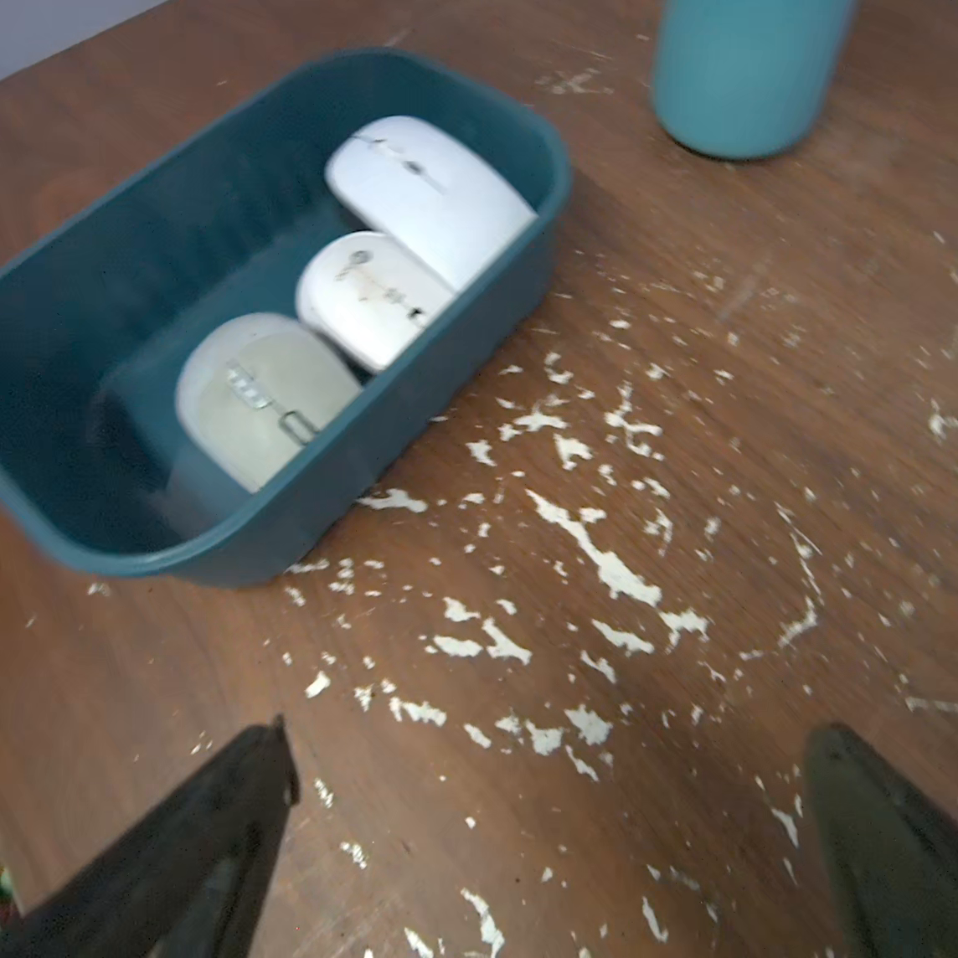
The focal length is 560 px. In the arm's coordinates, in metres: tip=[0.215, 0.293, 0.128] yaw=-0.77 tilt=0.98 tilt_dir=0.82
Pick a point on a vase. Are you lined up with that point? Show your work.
Vase: at (748, 59)
Spot straight below the gripper: (548, 776)
Offset right in the picture ~ 0.098 m
Offset up in the picture ~ 0.283 m
Picture right, in the arm's axes = (cos(yaw), sin(yaw)) = (cos(-0.77), sin(-0.77)) = (0.718, -0.696)
Picture up, in the arm's axes = (-sin(yaw), cos(yaw)) = (0.696, 0.718)
Move = offset right * picture right + offset up * picture up = 0.098 * (0.718, -0.696) + 0.283 * (0.696, 0.718) = (0.267, 0.135) m
Goal = tip + move = (0.215, 0.293) + (0.267, 0.135) = (0.482, 0.428) m
Distance to move = sqrt(0.267**2 + 0.135**2) = 0.299 m
Lined up (within 0.02 m)? 0.299 >= 0.02, so no
